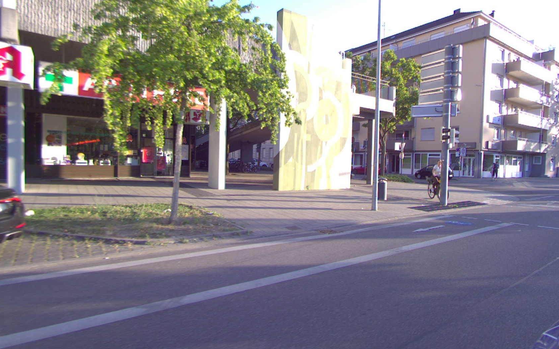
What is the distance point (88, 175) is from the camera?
671 inches

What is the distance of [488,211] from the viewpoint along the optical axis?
1140 centimetres

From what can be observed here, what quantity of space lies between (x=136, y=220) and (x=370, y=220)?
610cm

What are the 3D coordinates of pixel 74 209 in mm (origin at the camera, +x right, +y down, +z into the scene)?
(-5394, 893, 8873)

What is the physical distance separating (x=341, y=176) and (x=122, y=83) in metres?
12.7

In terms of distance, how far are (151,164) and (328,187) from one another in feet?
36.9

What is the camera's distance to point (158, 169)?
66.2ft

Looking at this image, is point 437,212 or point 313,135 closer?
point 437,212

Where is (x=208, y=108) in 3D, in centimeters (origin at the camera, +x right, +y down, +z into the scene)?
(-205, -186, 967)

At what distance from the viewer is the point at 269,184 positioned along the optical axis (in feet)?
56.6

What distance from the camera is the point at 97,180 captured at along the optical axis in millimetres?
16100

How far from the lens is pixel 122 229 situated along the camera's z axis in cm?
712

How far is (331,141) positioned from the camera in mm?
17226

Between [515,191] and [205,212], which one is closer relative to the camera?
[205,212]

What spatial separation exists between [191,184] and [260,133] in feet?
49.2

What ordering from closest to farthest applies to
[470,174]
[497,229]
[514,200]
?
[497,229]
[514,200]
[470,174]

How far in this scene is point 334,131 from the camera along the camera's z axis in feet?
56.9

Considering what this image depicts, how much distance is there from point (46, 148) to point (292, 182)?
40.8ft

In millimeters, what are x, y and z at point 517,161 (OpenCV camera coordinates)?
(28807, -1558, 39367)

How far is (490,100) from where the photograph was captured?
33485 millimetres

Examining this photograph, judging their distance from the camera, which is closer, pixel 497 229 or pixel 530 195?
pixel 497 229

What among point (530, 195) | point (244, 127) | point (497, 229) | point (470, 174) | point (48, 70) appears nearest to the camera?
point (48, 70)

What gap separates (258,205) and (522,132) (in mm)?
40525
